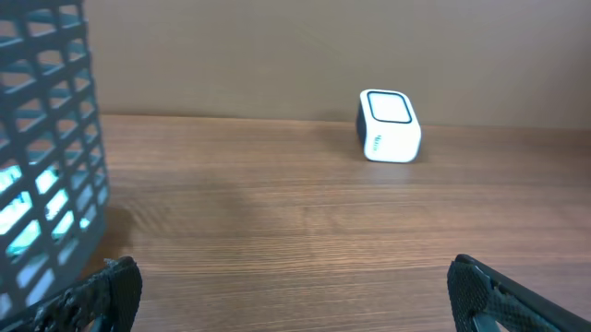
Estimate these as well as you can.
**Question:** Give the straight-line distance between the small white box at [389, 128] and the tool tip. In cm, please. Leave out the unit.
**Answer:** 43.0

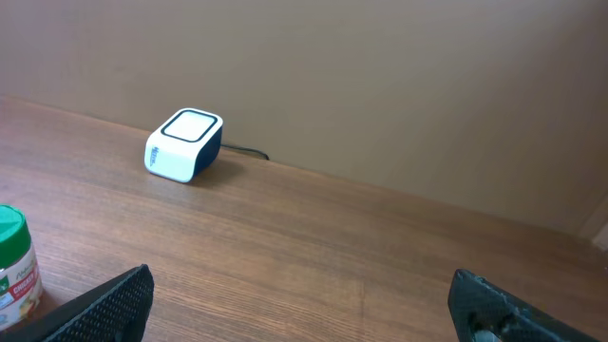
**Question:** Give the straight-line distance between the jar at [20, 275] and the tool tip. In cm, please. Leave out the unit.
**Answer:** 26.9

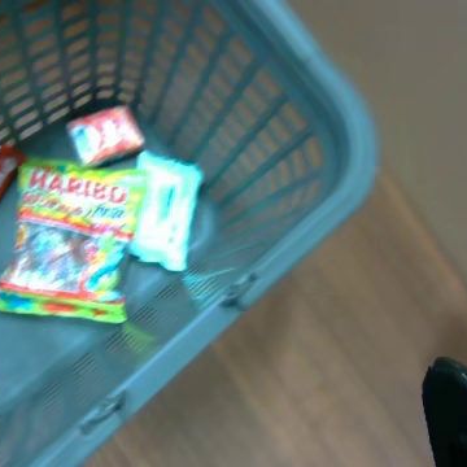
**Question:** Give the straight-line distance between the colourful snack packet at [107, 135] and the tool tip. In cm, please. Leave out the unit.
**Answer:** 43.9

